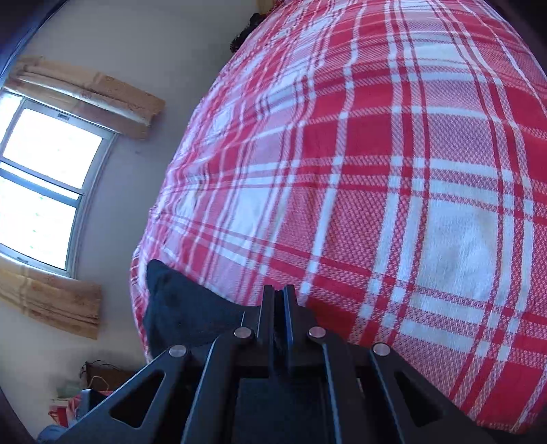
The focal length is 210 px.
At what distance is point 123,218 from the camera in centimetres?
105.5

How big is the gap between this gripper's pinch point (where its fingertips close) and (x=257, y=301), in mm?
28

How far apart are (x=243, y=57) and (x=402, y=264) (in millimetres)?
640

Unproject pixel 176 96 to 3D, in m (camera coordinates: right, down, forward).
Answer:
(-0.667, -0.942, 1.074)

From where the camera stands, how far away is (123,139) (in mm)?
948

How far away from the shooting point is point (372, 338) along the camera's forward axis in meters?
0.089

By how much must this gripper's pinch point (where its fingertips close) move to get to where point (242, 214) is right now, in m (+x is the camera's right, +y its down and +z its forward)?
(-0.031, -0.056, 0.064)

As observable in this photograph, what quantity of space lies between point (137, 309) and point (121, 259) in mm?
963

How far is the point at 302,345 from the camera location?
0.072 m

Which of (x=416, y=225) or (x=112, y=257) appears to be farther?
(x=112, y=257)

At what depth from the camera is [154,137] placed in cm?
107.3

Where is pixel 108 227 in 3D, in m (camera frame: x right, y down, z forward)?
(-1.026, -0.052, 0.994)

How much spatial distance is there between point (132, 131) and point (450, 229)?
139.1cm

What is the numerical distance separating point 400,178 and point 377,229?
0.106 ft

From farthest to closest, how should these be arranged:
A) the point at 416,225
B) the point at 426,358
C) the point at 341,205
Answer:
the point at 341,205 → the point at 416,225 → the point at 426,358

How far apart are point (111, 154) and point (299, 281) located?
4.546ft

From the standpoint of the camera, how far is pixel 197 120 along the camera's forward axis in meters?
0.453

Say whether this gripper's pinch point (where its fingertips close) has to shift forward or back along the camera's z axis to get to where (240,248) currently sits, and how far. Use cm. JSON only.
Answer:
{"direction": "forward", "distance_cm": 5.2}

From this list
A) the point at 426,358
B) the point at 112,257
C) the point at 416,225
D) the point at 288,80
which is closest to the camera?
the point at 426,358

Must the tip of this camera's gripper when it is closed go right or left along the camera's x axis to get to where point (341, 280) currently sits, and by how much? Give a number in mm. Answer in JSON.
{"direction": "right", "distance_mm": 36}

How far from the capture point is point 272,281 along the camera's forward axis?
14.6cm

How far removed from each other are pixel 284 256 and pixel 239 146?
159 millimetres

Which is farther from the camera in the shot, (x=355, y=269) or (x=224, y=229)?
(x=224, y=229)

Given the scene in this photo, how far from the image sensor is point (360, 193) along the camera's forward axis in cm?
11.6

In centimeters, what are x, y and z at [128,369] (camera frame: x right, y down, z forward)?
(-114.0, 103.7, 107.8)

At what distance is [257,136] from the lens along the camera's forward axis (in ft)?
0.695

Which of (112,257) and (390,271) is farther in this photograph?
(112,257)
